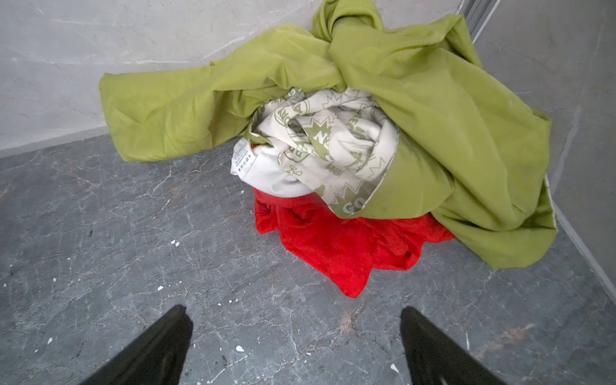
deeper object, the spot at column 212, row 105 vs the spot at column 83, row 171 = The spot at column 83, row 171.
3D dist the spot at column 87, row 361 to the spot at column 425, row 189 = 15.7 inches.
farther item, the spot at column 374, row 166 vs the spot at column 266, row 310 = The spot at column 266, row 310.
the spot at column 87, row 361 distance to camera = 9.7 inches.
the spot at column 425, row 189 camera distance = 7.3 inches.
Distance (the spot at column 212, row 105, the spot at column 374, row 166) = 6.6 inches.
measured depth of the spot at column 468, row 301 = 9.1 inches.
